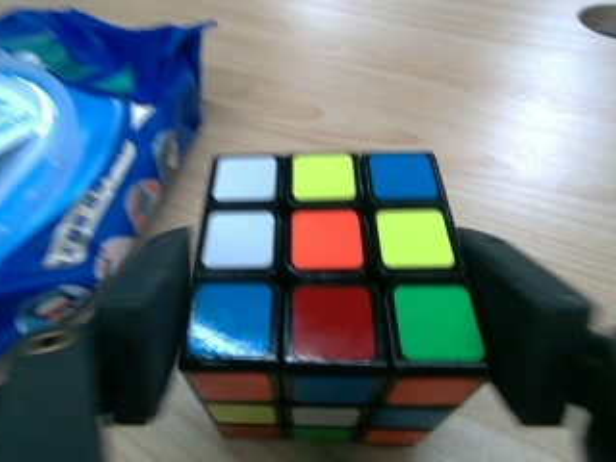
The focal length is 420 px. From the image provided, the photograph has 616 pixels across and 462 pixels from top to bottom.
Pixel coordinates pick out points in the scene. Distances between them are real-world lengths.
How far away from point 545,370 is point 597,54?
0.252 m

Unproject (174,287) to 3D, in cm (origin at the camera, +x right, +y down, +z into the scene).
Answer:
(-2.3, 1.0, 7.2)

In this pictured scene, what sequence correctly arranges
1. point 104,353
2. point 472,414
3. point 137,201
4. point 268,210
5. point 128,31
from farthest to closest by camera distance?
1. point 128,31
2. point 137,201
3. point 472,414
4. point 268,210
5. point 104,353

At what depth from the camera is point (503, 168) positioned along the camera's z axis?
0.608 ft

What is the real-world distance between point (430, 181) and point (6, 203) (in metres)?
0.140

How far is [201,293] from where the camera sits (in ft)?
0.237

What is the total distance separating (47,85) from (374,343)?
168mm

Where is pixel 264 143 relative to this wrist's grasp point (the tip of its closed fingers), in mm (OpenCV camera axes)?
(-23, -47, 82)

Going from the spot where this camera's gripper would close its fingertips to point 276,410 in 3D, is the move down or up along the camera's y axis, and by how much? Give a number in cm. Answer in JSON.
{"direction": "down", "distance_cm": 2.9}

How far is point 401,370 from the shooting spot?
6.7 centimetres

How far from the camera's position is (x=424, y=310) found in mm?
72

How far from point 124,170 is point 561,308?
131 mm

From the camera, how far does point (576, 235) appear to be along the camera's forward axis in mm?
162

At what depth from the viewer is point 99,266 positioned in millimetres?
130

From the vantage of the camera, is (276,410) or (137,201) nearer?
(276,410)

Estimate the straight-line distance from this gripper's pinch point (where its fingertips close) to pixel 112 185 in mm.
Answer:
76

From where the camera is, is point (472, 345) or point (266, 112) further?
point (266, 112)

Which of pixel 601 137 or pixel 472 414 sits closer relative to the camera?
pixel 472 414

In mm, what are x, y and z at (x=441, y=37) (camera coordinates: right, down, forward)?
(81, -118, 258)

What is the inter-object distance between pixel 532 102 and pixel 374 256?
184 mm

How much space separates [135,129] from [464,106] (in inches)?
6.19

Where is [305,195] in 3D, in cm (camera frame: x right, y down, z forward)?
(-0.1, -0.7, 8.5)

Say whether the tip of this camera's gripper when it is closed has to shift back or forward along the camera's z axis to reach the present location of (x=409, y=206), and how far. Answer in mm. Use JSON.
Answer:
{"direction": "back", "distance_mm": 29}

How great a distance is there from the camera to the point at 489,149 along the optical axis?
0.635 ft

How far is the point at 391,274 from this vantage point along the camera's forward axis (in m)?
0.076

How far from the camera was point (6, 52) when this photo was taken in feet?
0.613

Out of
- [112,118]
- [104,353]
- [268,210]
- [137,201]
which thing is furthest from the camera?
[112,118]
